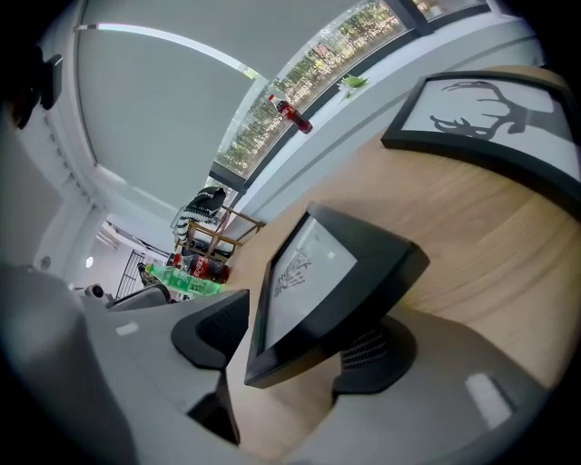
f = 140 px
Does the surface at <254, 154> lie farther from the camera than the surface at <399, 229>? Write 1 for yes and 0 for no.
1

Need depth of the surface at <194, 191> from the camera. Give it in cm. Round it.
118 cm

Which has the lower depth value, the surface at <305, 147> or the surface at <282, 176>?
the surface at <305, 147>

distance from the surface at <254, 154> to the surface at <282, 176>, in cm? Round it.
48 cm

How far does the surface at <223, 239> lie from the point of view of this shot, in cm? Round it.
93 cm

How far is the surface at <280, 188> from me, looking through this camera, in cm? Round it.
84 cm

